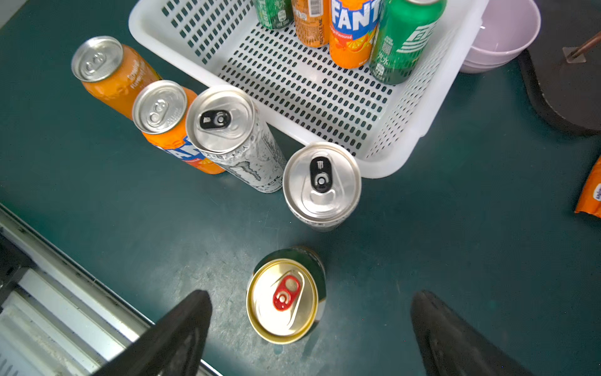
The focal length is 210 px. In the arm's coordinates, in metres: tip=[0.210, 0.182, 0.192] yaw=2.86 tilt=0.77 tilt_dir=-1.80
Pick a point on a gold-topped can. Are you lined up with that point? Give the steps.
Gold-topped can: pixel (286, 286)
Spot straight below the gripper: (311, 284)
Gap right in the image ≈ -0.019 m
Gap up in the image ≈ -0.001 m
Image right, in the arm's axes = (cos(yaw), sin(yaw)) = (cos(2.86), sin(2.86)) = (-0.961, 0.278)
Image up, in the arm's axes = (-sin(yaw), cos(yaw)) = (-0.278, -0.961)
Move = gap right · image right + gap up · image up = -0.019 · (-0.961, 0.278) + (-0.001) · (-0.278, -0.961) = (0.019, -0.004) m
Goal = tip + move = (0.210, 0.182) + (0.019, -0.004) = (0.229, 0.178) m
Length of the move = √(0.019² + (-0.004)²) = 0.019 m
Lined up (within 0.02 m)? 0.019 < 0.02, so yes
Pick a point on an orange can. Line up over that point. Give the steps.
Orange can: pixel (113, 72)
Spot straight below the gripper: (311, 284)
Gap right in the image ≈ -0.204 m
Gap up in the image ≈ 0.183 m
Image right, in the arm's axes = (cos(yaw), sin(yaw)) = (cos(2.86), sin(2.86)) = (-0.961, 0.278)
Image up, in the arm's axes = (-sin(yaw), cos(yaw)) = (-0.278, -0.961)
Move = gap right · image right + gap up · image up = -0.204 · (-0.961, 0.278) + 0.183 · (-0.278, -0.961) = (0.145, -0.233) m
Goal = tip + move = (0.210, 0.182) + (0.145, -0.233) = (0.355, -0.051) m
Length of the move = √(0.145² + (-0.233)²) = 0.274 m
Lined up before moving (within 0.02 m)? 0.274 ≥ 0.02, so no
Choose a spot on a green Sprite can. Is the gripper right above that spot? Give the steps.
Green Sprite can: pixel (410, 17)
Spot straight below the gripper: (311, 284)
Gap right in the image ≈ 0.102 m
Gap up in the image ≈ 0.243 m
Image right, in the arm's axes = (cos(yaw), sin(yaw)) = (cos(2.86), sin(2.86)) = (-0.961, 0.278)
Image up, in the arm's axes = (-sin(yaw), cos(yaw)) = (-0.278, -0.961)
Move = gap right · image right + gap up · image up = 0.102 · (-0.961, 0.278) + 0.243 · (-0.278, -0.961) = (-0.166, -0.205) m
Goal = tip + move = (0.210, 0.182) + (-0.166, -0.205) = (0.044, -0.023) m
Length of the move = √((-0.166)² + (-0.205)²) = 0.264 m
Lined up (within 0.02 m)? 0.264 ≥ 0.02, so no
